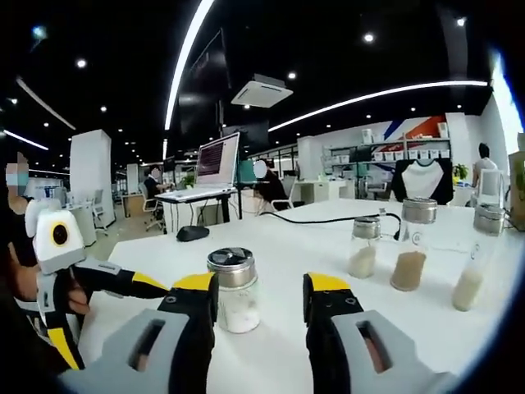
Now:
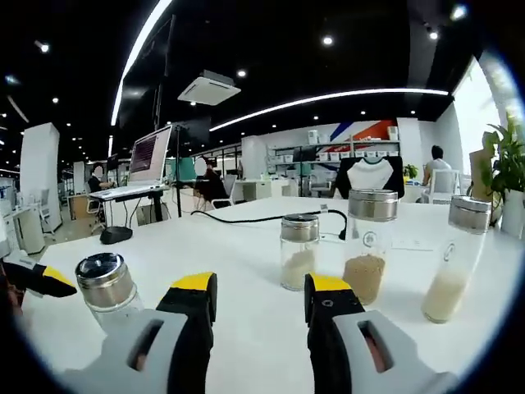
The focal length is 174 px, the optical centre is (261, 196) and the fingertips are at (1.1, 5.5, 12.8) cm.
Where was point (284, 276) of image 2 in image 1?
[350, 267]
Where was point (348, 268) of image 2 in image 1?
[399, 262]
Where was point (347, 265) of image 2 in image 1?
[399, 259]
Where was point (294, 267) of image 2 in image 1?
[360, 259]
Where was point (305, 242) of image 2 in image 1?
[370, 239]
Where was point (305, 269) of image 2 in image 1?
[368, 262]
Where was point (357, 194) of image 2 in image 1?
[408, 203]
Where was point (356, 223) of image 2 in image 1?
[407, 225]
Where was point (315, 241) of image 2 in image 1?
[376, 239]
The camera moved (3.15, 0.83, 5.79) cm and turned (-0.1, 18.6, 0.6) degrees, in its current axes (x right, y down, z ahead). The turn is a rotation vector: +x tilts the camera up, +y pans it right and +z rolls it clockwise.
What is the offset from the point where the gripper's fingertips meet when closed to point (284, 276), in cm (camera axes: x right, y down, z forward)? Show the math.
Match in image 1: (350, 267)
Lens distortion: too large to triangulate
Depth ≈ 19.4 cm
Right of the camera ≈ 2.8 cm
Down from the camera ≈ 9.6 cm
From the fingertips = (right, down, depth) - fingertips = (2.8, 9.6, 19.4) - (1.1, 5.5, 12.8) = (1.7, 4.1, 6.6) cm
Is that point where the fingertips would close? no
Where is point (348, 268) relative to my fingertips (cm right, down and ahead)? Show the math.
Match in image 1: (399, 262)
Lens distortion: too large to triangulate
Depth ≈ 15.4 cm
Right of the camera ≈ 9.1 cm
Down from the camera ≈ 7.5 cm
From the fingertips = (right, down, depth) - fingertips = (9.1, 7.5, 15.4) - (1.1, 5.5, 12.8) = (8.0, 2.0, 2.6) cm
Is that point where the fingertips would close? no
